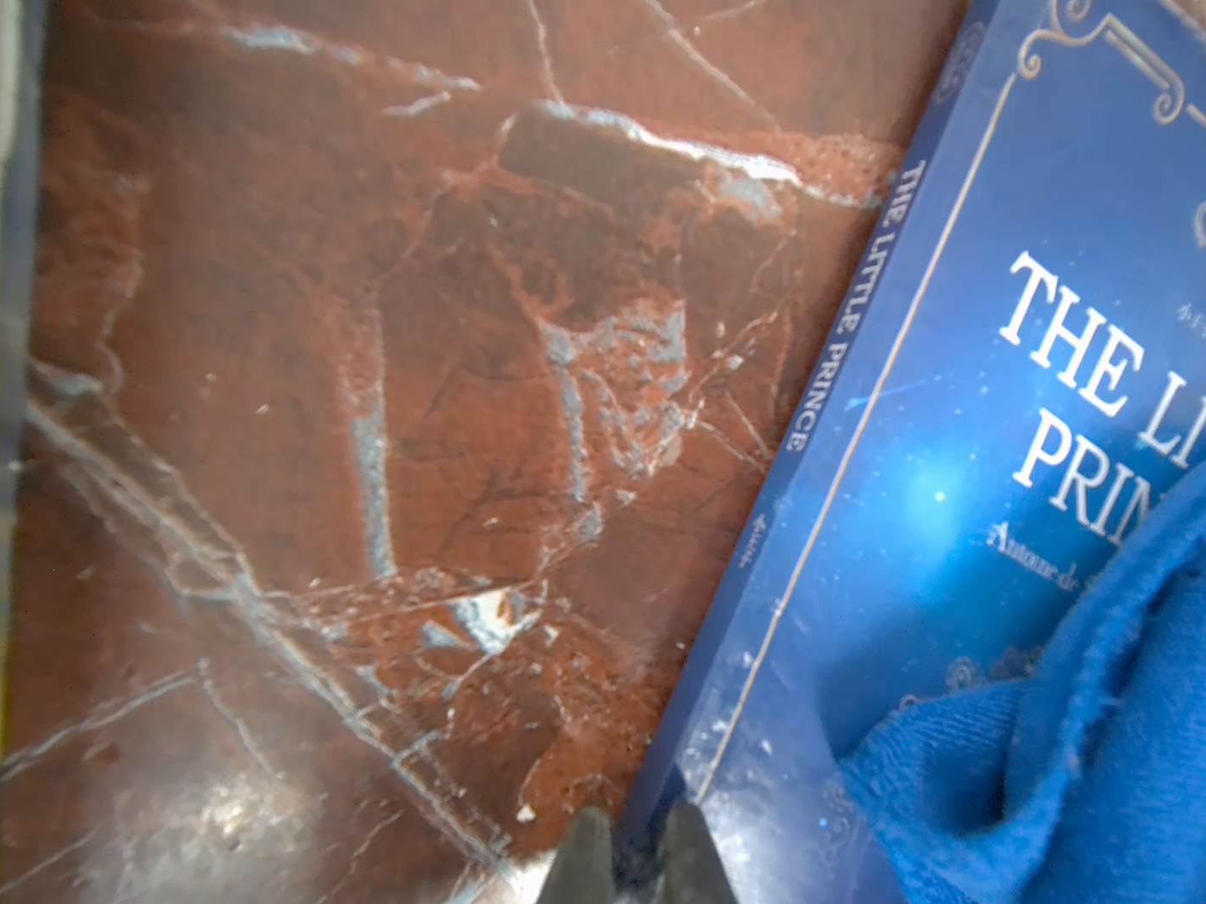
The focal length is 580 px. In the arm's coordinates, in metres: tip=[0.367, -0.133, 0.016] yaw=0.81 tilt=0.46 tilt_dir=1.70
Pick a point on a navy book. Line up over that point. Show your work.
Navy book: pixel (1132, 290)
Spot straight below the gripper: (629, 815)
Error right in the picture ≈ 0.102 m
Error up in the picture ≈ 0.087 m
Picture right, in the arm's axes = (cos(yaw), sin(yaw)) = (cos(0.81), sin(0.81)) = (0.689, 0.724)
Picture up, in the arm's axes = (-sin(yaw), cos(yaw)) = (-0.724, 0.689)
Move = error right × picture right + error up × picture up = 0.102 × (0.689, 0.724) + 0.087 × (-0.724, 0.689) = (0.007, 0.134) m
Goal = tip + move = (0.367, -0.133) + (0.007, 0.134) = (0.374, 0.001) m
Distance to move = √(0.007² + 0.134²) = 0.134 m
Lined up before moving (within 0.02 m)? 0.134 ≥ 0.02, so no
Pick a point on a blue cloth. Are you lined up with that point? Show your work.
Blue cloth: pixel (1184, 760)
Spot straight below the gripper: (629, 815)
Error right in the picture ≈ 0.091 m
Error up in the picture ≈ 0.008 m
Picture right, in the arm's axes = (cos(yaw), sin(yaw)) = (cos(0.81), sin(0.81)) = (0.689, 0.724)
Picture up, in the arm's axes = (-sin(yaw), cos(yaw)) = (-0.724, 0.689)
Move = error right × picture right + error up × picture up = 0.091 × (0.689, 0.724) + 0.008 × (-0.724, 0.689) = (0.057, 0.071) m
Goal = tip + move = (0.367, -0.133) + (0.057, 0.071) = (0.424, -0.062) m
Distance to move = √(0.057² + 0.071²) = 0.091 m
Lined up (within 0.02 m)? 0.091 ≥ 0.02, so no
